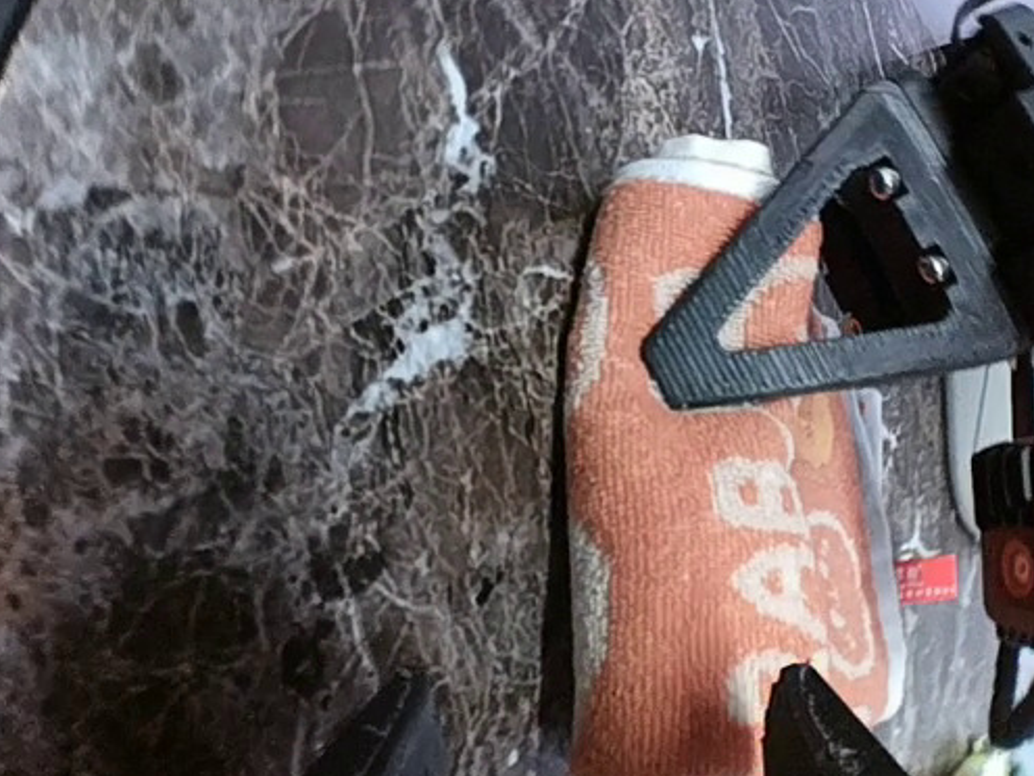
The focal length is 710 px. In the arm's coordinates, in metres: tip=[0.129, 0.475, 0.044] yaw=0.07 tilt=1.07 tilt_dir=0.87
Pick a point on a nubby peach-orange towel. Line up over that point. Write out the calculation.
Nubby peach-orange towel: pixel (720, 558)
Going straight down, the gripper lands at: (447, 665)
Error right in the image ≈ 0.031 m
Error up in the image ≈ 0.020 m
Image right, in the arm's axes = (cos(yaw), sin(yaw)) = (cos(0.07), sin(0.07)) = (0.998, 0.070)
Image up, in the arm's axes = (-sin(yaw), cos(yaw)) = (-0.070, 0.998)
Move = error right * image right + error up * image up = 0.031 * (0.998, 0.070) + 0.020 * (-0.070, 0.998) = (0.030, 0.022) m
Goal = tip + move = (0.129, 0.475) + (0.030, 0.022) = (0.159, 0.497) m
Length of the move = sqrt(0.030^2 + 0.022^2) = 0.037 m
Lined up before the move (within 0.02 m)? 0.037 >= 0.02, so no
